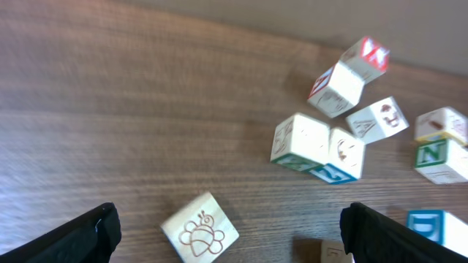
Q1. Gripper-to-drawn bee located at (199, 237) alignment offset, please. (Unit: millimetres) Leave out the unit. Positive means right and down.
A1. -18, +35

Q2. Gripper-to-pale cube located at (366, 55) alignment offset, please. (Unit: millimetres) Leave out the unit. Positive means right and down.
A2. +125, -39

Q3. Gripper-to-plain engraved cube located at (337, 88) alignment offset, please. (Unit: millimetres) Leave out the unit. Count right and down as positive.
A3. +87, -18

